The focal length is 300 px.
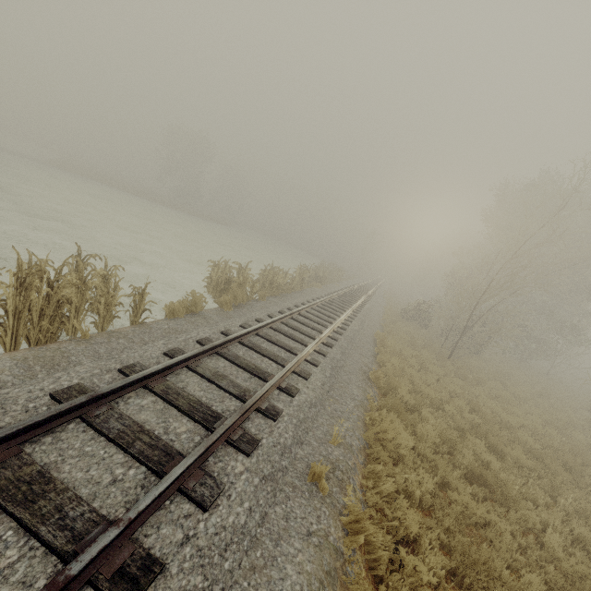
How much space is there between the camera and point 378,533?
4.12 metres

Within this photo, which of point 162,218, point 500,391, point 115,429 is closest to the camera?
point 115,429

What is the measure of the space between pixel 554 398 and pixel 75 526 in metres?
24.5

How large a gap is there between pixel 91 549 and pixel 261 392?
314 centimetres

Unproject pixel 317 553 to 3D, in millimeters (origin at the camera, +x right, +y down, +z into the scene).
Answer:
(248, 2948, 3375)

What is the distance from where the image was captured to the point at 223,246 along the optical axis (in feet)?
95.5

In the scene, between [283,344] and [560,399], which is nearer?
[283,344]

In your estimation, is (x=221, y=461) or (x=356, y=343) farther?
(x=356, y=343)

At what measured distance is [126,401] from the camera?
13.8 ft

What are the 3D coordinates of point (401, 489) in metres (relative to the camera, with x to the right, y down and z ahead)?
(1.97, 3.63, 5.51)

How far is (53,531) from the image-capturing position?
2.47 metres

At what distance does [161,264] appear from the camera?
48.1 feet

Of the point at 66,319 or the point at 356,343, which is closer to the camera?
the point at 66,319

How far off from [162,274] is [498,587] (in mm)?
13634

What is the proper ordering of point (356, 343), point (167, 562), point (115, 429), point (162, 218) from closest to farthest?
1. point (167, 562)
2. point (115, 429)
3. point (356, 343)
4. point (162, 218)

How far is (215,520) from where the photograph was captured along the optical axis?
312 cm

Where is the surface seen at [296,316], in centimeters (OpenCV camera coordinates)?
(6, 83, 1180)

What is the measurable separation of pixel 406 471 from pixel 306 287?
54.1ft

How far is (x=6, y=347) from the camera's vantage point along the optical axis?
200 inches

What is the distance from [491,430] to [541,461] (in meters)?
1.42

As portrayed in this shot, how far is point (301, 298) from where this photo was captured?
51.2 feet

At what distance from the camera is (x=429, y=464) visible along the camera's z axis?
6.17 meters
